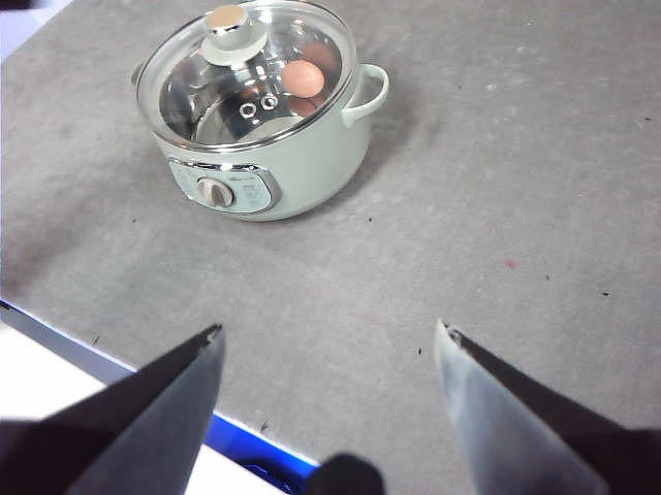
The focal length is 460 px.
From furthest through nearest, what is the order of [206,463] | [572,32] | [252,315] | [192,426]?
[572,32] > [252,315] > [206,463] > [192,426]

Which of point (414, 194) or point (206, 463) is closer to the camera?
point (206, 463)

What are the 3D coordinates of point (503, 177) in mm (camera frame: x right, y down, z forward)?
(187, -78, 531)

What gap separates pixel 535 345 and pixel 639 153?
0.865 feet

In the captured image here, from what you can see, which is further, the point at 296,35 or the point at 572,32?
the point at 572,32

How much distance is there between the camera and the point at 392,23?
70.8cm

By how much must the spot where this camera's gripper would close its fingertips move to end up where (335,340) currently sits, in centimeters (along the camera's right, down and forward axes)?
(-0.4, 6.8, 32.8)

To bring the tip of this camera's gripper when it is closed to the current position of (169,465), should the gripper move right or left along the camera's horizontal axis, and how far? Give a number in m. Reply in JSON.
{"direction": "left", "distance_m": 0.034}

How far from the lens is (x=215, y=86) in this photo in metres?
0.545

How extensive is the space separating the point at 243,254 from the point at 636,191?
1.415 ft

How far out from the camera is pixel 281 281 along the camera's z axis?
506mm

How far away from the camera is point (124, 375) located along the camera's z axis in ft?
1.570

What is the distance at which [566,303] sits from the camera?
1.458ft

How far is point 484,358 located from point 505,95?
561 millimetres

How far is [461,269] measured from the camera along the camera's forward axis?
18.93 inches

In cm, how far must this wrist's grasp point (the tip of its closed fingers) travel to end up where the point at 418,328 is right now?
33.5

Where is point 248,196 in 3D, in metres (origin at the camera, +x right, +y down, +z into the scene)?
(-0.092, -0.051, 0.475)

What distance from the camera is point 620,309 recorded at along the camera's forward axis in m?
0.434

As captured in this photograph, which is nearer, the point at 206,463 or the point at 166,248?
the point at 206,463

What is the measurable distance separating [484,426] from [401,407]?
0.333 metres

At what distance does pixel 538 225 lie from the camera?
49.3cm

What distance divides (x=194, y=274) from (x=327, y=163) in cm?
19.8

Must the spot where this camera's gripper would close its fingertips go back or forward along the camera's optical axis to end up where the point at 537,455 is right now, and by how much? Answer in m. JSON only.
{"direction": "back", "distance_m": 0.050}

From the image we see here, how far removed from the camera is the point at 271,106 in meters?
0.583

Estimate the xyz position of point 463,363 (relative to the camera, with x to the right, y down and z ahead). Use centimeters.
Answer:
(3.0, 2.8, 11.2)

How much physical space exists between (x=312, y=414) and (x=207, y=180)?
9.71 inches

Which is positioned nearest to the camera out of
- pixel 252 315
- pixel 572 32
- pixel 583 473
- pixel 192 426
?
pixel 583 473
